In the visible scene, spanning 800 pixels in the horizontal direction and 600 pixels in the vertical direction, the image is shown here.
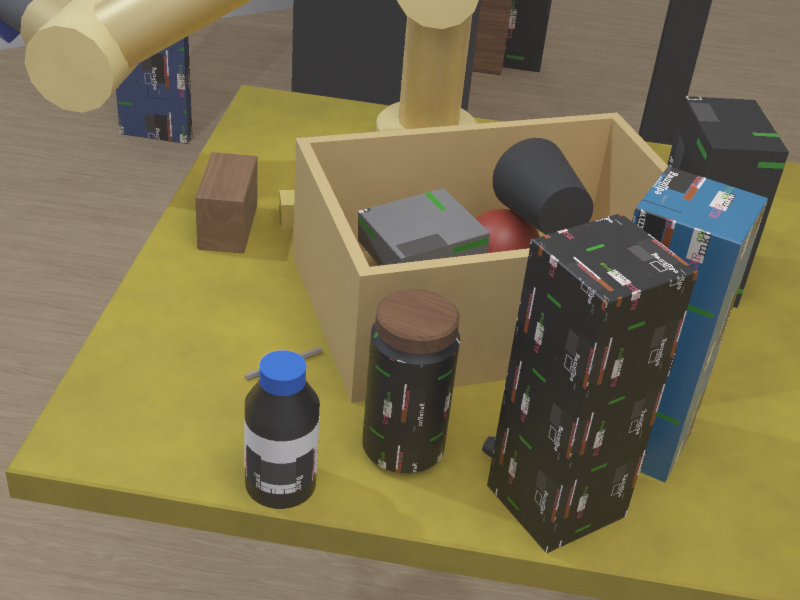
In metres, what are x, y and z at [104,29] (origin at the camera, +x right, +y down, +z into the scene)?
(-0.259, -0.237, 0.968)

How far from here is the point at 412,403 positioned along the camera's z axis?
0.742m

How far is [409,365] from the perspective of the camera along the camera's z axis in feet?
2.369

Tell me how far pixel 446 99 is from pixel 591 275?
0.507 metres

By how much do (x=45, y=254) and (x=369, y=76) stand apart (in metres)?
0.834

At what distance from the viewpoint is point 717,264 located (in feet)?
2.267

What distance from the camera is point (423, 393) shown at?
2.420 feet

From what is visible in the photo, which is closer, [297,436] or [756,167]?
[297,436]

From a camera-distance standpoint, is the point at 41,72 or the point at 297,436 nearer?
the point at 297,436

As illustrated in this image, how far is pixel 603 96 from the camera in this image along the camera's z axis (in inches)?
130.51

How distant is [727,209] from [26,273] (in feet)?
6.477

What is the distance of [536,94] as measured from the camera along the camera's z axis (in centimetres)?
329.0

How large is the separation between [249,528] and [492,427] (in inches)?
7.82

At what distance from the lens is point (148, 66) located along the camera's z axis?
277.4cm

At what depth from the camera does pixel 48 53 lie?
0.965 m

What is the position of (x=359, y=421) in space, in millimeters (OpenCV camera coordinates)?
(-30, 91, 829)
